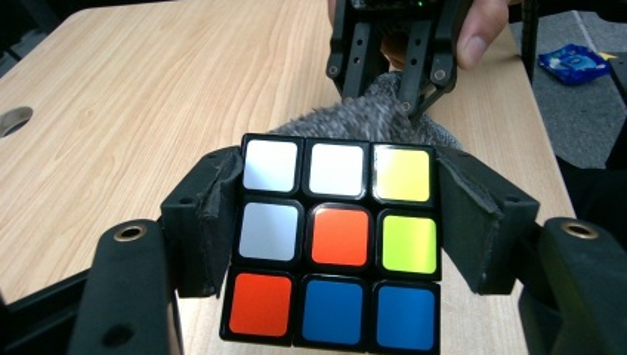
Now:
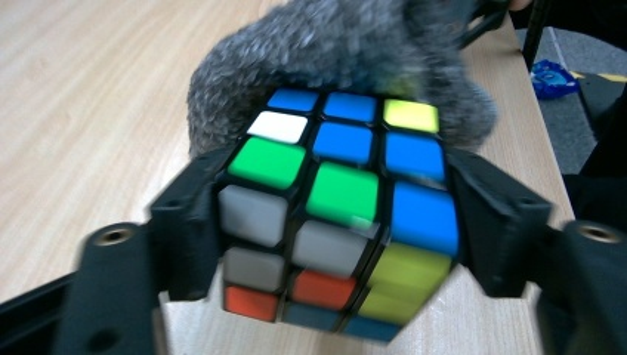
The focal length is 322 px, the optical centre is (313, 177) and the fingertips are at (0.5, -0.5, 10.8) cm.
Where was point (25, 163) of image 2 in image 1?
[83, 202]
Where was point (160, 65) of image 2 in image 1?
[186, 104]
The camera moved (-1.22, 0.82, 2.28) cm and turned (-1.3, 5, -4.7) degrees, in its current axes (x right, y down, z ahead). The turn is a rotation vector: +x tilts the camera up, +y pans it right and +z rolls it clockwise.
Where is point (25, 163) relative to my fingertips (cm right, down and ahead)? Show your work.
Match in image 1: (83, 202)
Lens distortion: small, but the shift is too small to rely on once the turn is undone
Depth: about 22.1 cm
Right of the camera: about -20.0 cm
Down from the camera: about -1.0 cm
Offset = (right, down, depth) - fingertips = (-20.0, -1.0, 22.1) - (0.5, -0.5, 10.8) = (-20.5, -0.5, 11.3) cm
Would the fingertips close on that exact spot? no
